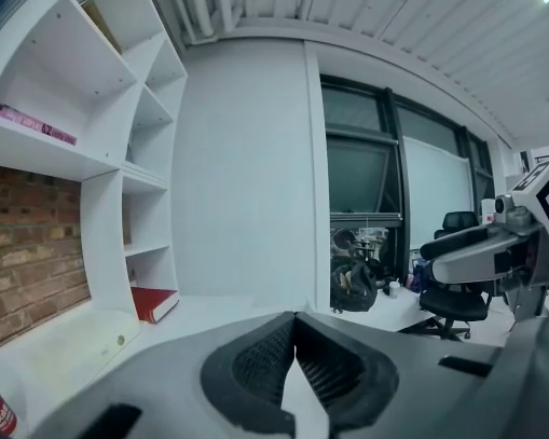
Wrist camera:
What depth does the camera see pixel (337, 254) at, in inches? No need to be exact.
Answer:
Approximately 55 inches.
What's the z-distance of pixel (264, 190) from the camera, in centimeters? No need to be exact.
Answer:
About 101 centimeters from the camera.
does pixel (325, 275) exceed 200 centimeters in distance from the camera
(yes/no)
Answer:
no
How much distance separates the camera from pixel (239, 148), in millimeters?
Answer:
Maybe 1009 millimeters.
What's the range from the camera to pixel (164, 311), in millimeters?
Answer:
484 millimeters from the camera.
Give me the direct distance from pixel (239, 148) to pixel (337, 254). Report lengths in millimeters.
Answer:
Somewhere around 1181 millimeters.
